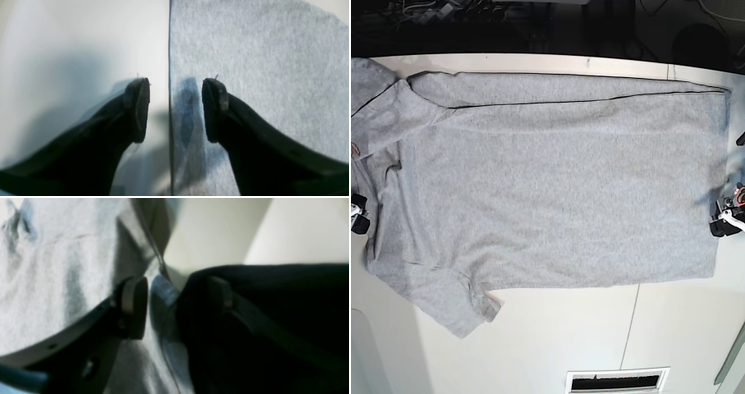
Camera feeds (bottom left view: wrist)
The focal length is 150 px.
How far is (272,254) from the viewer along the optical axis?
130 mm

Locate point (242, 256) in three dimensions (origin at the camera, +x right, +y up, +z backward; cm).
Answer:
(6.2, 3.7, -13.6)

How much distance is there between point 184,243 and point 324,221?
118mm

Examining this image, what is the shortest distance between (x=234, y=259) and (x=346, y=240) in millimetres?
84

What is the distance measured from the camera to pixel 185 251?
0.490 feet

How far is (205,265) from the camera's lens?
144 millimetres

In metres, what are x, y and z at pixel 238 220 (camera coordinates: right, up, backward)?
(0.060, 0.071, -0.140)

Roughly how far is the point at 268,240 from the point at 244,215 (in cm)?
3.1

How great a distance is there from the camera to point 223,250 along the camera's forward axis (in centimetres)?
14.1

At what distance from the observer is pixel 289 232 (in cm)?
12.7

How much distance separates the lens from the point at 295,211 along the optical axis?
12.8 centimetres

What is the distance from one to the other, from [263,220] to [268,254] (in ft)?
0.107

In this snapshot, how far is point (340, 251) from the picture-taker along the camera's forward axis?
0.116 metres

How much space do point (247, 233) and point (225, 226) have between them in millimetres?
22

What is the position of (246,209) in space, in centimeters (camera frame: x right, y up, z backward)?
(6.6, 8.2, -13.9)

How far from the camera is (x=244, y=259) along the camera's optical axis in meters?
0.136

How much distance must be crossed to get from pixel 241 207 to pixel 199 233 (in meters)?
0.044

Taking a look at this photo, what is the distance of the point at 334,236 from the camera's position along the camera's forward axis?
0.118 m
